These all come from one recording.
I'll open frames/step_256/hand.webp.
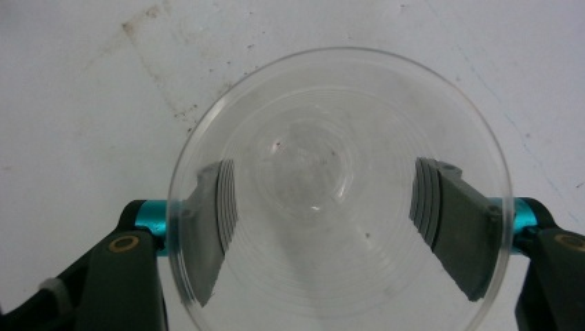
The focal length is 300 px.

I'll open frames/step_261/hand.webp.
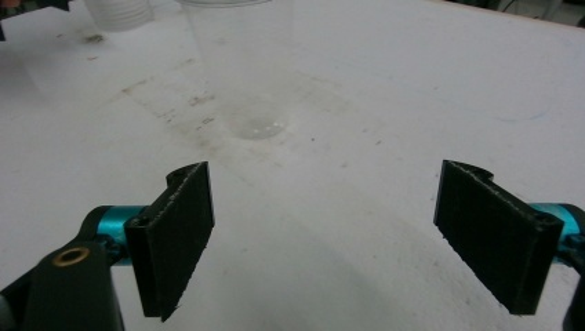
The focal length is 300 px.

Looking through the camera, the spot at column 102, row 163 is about 8.0 inches away.
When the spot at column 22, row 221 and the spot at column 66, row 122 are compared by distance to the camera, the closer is the spot at column 22, row 221.
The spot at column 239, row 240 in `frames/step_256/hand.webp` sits 6.4 inches from the camera.
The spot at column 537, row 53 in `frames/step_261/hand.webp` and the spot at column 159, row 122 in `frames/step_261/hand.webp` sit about 13.5 inches from each other.
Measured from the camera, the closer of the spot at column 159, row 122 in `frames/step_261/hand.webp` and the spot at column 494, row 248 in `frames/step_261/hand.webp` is the spot at column 494, row 248 in `frames/step_261/hand.webp`.
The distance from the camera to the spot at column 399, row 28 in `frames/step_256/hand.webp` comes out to 6.7 inches.
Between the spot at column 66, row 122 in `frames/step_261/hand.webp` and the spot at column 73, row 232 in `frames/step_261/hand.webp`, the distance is 4.6 inches.
